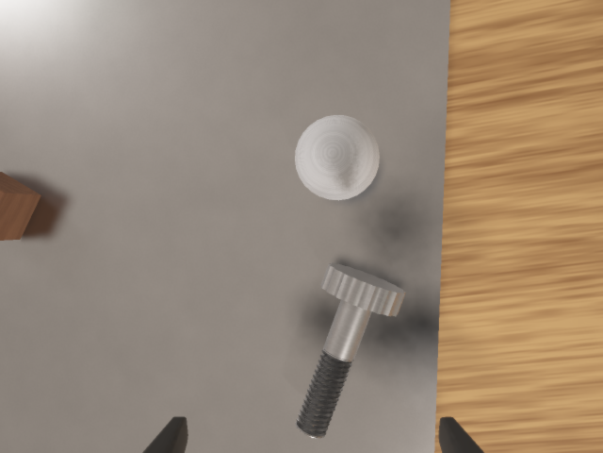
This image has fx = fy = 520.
Query: From this vantage point, how far off is the point at (x=560, y=25) in inches? Just the number.
Result: 9.7
Query: How far from the camera would you say the bolt at (x=343, y=340) is in inches? Just the number.
Result: 9.4
Query: How far apart, point to point, are the point at (x=470, y=114) and the bolt at (x=343, y=340) in inches? Just the number.
Result: 5.0
Query: Which is nearest the camera out of the ball at (x=337, y=158) and the point at (x=298, y=263)?
Result: ball at (x=337, y=158)
Query: Estimate the distance between the camera and the point at (x=68, y=14). Report lengths in inches. Just the number.
Result: 11.4
Query: If I'm looking through this camera, how far away is the point at (x=482, y=92) in inches? Just the number.
Result: 10.0
Query: How far is the point at (x=577, y=427) from the ball at (x=337, y=158) in inches? Just the number.
Result: 6.8
